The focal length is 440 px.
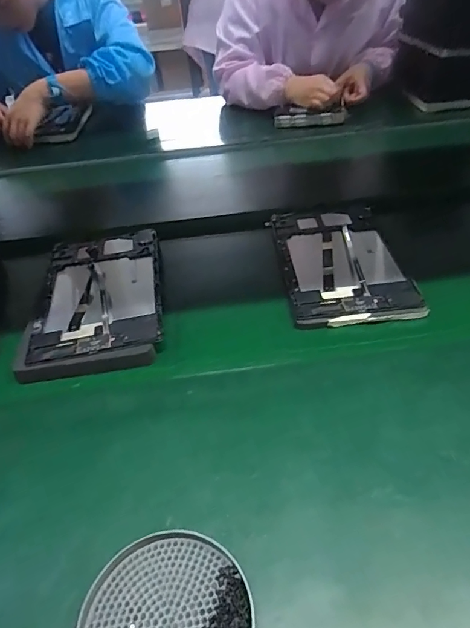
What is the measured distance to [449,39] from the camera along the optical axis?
978 mm

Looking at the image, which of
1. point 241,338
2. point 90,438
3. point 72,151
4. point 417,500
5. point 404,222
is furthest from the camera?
point 72,151

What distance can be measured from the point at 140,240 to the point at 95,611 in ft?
1.501

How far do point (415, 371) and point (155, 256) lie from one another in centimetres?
36.1

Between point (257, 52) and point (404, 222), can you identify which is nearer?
point (404, 222)

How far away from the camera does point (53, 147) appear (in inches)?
40.11

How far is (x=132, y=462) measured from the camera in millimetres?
391

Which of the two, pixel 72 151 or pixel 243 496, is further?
pixel 72 151

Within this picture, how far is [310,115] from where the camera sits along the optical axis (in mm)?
976

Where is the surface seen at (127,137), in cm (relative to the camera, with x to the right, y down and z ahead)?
(-25.1, -41.4, 103.0)

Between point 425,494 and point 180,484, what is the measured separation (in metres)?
0.198

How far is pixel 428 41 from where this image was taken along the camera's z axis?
100.2 centimetres

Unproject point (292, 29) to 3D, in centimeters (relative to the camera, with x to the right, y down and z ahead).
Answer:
(14.3, -70.1, 108.6)

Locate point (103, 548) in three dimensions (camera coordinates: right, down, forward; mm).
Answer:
(-101, 180, 338)

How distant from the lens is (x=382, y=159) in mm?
866

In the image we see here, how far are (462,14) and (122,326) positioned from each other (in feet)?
3.279

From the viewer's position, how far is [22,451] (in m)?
0.416

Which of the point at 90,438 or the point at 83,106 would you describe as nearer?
the point at 90,438

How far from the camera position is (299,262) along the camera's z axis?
585 millimetres

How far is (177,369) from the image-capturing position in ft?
1.555

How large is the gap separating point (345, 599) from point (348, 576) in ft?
0.050

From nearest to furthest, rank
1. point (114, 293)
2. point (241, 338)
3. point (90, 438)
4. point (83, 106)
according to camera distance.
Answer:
point (90, 438)
point (241, 338)
point (114, 293)
point (83, 106)
